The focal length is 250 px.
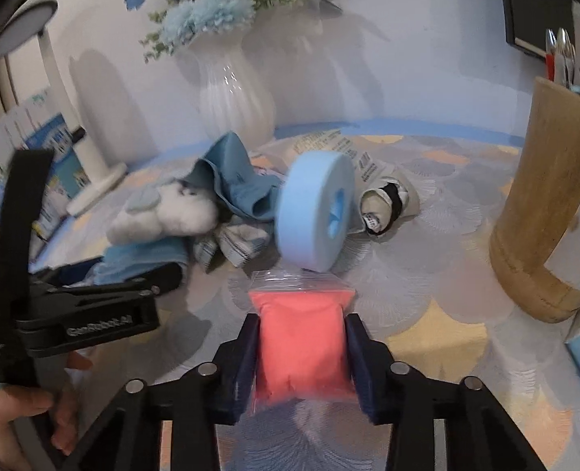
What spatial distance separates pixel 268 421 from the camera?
0.296ft

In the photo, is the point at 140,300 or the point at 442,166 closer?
the point at 140,300

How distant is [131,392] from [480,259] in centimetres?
19.2

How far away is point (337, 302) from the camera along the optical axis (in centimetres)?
11.2

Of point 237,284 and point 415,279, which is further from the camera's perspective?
point 237,284

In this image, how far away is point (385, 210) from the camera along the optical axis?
0.144 meters

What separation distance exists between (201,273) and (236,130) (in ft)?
0.582

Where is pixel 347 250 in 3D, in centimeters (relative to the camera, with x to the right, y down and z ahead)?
(3.6, 0.9, 15.5)

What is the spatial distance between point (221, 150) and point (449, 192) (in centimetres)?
18.8

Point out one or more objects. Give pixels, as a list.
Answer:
- blue foam ring (317, 212)
- wooden holder (548, 212)

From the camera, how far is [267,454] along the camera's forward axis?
7.8cm

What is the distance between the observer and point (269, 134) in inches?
11.52

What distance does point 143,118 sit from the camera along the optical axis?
1.250ft

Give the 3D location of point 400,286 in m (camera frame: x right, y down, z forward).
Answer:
(0.062, 0.028, 0.128)

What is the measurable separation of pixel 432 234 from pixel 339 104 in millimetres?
271

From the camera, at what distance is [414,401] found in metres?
0.053

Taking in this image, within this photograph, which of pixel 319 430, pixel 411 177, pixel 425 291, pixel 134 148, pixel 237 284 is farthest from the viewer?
pixel 134 148

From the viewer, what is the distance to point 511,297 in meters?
0.100
